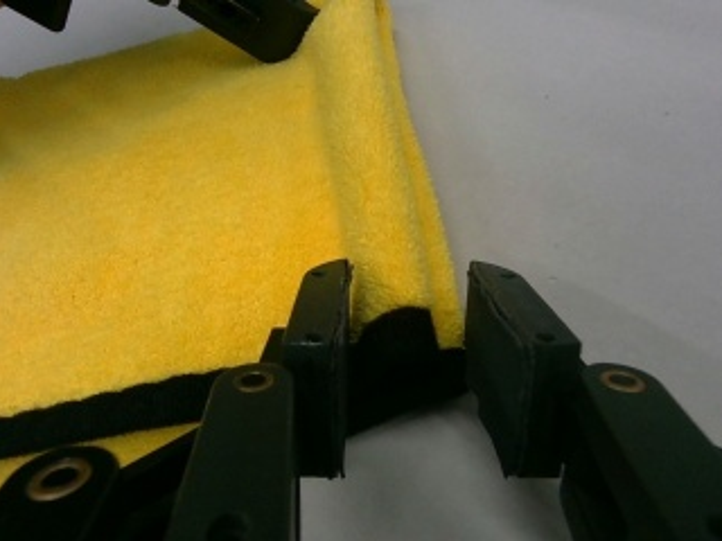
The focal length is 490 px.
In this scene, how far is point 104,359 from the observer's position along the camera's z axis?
105 mm

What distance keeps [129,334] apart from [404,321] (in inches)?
2.42

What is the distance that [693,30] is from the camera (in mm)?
145

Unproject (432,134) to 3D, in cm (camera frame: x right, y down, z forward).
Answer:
(2.2, -4.2, 15.1)

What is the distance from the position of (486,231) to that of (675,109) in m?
0.06

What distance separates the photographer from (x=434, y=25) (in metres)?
0.17

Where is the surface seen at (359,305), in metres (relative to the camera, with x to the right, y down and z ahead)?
(0.000, 0.007, 0.096)

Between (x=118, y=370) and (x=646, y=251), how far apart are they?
12.2 cm

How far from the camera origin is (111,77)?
0.19m

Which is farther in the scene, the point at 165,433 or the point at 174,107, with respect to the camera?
the point at 174,107

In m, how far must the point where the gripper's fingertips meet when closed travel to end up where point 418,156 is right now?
0.05

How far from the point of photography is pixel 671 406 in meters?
0.06

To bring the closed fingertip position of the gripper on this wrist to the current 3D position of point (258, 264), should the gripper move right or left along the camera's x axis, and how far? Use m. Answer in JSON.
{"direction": "left", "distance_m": 0.034}

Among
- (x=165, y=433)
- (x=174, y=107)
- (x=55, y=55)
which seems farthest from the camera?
(x=55, y=55)

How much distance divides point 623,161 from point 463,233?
1.85 inches

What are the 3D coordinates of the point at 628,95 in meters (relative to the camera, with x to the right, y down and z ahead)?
(0.077, -0.051, 0.140)

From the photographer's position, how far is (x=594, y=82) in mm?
145

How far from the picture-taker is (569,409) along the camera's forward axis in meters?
0.07

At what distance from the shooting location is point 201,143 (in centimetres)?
15.8

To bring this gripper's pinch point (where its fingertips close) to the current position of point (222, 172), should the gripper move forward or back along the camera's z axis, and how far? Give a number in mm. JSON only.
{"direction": "forward", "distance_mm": 31}

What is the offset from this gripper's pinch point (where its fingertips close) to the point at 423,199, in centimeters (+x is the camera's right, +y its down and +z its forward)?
(0.7, -2.6, 2.4)

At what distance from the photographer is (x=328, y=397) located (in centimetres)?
7.2

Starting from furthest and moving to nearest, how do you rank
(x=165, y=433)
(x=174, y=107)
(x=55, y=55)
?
(x=55, y=55) → (x=174, y=107) → (x=165, y=433)

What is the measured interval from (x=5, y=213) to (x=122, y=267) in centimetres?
5.9

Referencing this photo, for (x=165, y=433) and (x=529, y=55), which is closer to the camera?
(x=165, y=433)

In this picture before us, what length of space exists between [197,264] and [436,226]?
0.203 feet

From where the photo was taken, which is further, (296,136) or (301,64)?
(301,64)
